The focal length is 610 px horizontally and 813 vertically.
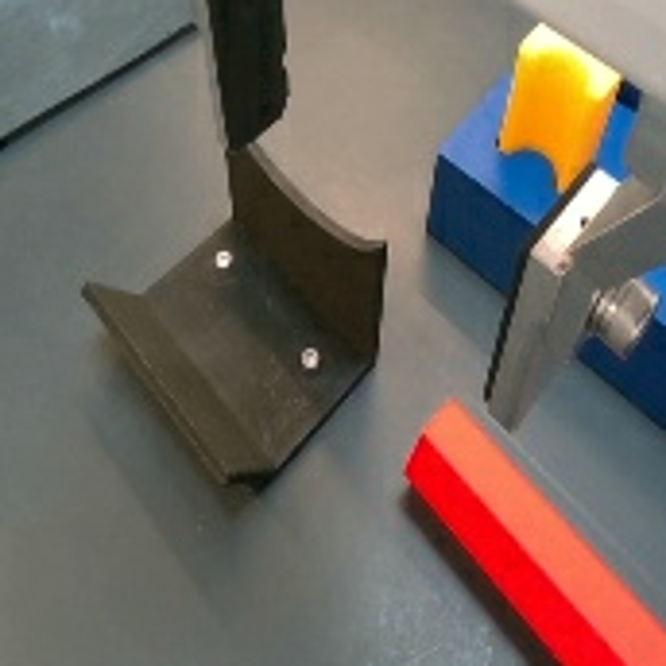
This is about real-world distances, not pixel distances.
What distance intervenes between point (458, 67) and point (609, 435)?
0.821 feet

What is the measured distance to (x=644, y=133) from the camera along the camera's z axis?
91 mm

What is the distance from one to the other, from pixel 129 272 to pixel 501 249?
0.730 feet

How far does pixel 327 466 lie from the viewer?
0.31 metres

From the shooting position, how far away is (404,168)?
416 mm

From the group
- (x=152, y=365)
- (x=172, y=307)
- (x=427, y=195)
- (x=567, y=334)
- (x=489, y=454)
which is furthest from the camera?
(x=427, y=195)

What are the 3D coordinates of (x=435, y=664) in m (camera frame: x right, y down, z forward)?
(0.046, 0.112, 0.268)

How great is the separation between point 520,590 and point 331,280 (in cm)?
15.0

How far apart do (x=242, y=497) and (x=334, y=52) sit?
288mm

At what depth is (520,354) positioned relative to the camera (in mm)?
119

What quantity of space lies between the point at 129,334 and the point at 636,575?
265 mm

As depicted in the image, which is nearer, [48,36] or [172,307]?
[172,307]

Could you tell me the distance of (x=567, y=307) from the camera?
0.11 m

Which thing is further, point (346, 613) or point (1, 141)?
point (1, 141)

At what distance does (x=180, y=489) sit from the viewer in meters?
0.31

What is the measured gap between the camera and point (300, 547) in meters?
0.29

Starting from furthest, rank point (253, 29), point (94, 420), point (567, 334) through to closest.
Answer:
point (94, 420)
point (253, 29)
point (567, 334)

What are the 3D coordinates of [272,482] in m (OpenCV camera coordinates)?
(-0.030, 0.057, 0.308)

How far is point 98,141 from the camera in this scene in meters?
0.42

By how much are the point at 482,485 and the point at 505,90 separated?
20.1cm

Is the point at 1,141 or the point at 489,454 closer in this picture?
the point at 489,454

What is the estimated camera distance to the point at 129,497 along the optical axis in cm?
30.3

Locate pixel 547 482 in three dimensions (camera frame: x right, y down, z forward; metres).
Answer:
(0.111, 0.058, 0.309)
